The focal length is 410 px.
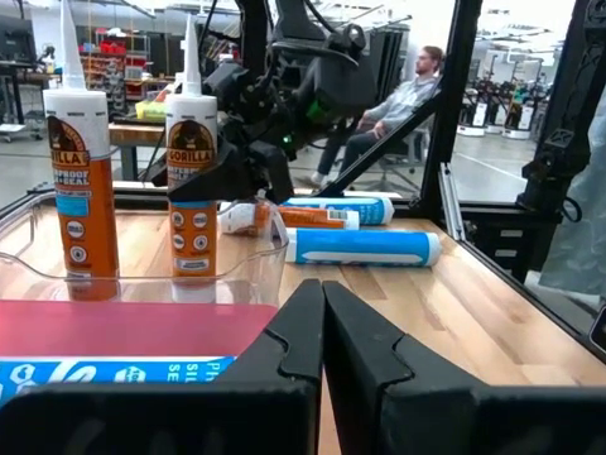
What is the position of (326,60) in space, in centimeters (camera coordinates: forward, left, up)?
(39.8, -2.2, 16.2)

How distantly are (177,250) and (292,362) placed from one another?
0.382 metres

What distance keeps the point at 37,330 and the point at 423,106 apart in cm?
68.2

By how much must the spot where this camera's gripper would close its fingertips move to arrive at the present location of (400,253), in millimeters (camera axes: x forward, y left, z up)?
(476, -132, -17)

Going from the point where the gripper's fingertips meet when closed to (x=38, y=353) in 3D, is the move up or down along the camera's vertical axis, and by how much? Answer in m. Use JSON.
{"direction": "down", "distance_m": 0.082}

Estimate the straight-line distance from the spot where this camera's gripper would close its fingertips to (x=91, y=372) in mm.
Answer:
240

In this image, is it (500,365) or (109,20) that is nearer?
(500,365)

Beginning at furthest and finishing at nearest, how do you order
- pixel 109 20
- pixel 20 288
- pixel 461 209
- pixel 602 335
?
pixel 109 20 > pixel 461 209 > pixel 602 335 > pixel 20 288

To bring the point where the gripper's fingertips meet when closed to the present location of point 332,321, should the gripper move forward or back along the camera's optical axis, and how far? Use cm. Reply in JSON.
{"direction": "back", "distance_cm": 2.4}

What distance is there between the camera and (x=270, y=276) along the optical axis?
363mm

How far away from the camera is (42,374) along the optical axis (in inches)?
10.63

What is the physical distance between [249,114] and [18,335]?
0.920ft

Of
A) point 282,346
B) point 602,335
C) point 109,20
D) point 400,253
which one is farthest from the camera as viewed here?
point 109,20

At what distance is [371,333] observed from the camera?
0.244ft

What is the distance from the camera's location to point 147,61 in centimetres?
482.5

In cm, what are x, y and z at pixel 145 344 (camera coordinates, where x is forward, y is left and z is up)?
(33.7, 13.2, -9.8)

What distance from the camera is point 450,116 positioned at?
0.756m

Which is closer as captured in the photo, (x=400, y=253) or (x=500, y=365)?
(x=500, y=365)

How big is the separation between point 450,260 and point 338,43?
1.270ft

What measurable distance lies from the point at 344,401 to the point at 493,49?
5.385m

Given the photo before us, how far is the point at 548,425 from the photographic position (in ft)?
0.117

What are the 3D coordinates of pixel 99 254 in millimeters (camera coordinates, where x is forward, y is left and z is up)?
(379, 192, -26)

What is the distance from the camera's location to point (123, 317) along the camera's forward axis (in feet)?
1.088

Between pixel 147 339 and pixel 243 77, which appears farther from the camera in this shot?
pixel 243 77

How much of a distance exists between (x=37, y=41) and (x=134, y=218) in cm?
557.3

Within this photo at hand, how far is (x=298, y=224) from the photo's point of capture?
25.34 inches

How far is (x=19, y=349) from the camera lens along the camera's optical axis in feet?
1.051
